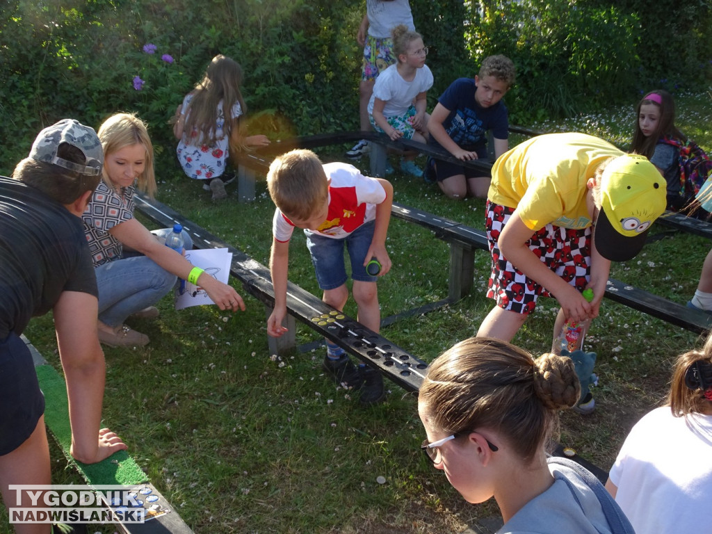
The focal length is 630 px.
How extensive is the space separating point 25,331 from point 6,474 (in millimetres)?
2063

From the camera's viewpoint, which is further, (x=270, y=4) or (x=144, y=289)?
(x=270, y=4)

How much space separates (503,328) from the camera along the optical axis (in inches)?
113

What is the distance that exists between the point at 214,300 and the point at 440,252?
2475 mm

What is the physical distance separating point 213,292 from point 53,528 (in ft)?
3.92

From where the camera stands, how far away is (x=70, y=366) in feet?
7.19

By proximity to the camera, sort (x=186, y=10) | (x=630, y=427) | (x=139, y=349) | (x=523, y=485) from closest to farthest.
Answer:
1. (x=523, y=485)
2. (x=630, y=427)
3. (x=139, y=349)
4. (x=186, y=10)

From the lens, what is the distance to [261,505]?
2.61 meters

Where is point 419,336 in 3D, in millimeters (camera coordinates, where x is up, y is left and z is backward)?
(-427, -393, -3900)

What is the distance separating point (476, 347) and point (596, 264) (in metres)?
1.56

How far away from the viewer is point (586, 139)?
265cm

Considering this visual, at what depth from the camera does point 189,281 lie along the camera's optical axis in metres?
3.33

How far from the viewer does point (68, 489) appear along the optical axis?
2.51 metres

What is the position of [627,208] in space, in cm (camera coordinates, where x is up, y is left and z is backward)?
(20, -95, -221)

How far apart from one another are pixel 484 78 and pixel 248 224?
2.47m

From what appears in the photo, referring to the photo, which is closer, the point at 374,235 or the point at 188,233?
the point at 374,235

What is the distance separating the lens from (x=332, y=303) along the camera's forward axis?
3.41 meters

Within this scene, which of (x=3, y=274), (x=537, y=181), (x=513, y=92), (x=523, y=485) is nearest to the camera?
(x=523, y=485)

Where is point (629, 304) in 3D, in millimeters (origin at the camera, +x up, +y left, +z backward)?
(-193, -1421, -3283)

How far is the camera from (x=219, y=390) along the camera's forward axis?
3.34m

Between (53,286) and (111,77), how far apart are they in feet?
16.0

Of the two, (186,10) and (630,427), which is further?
(186,10)

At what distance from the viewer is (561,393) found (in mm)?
1374
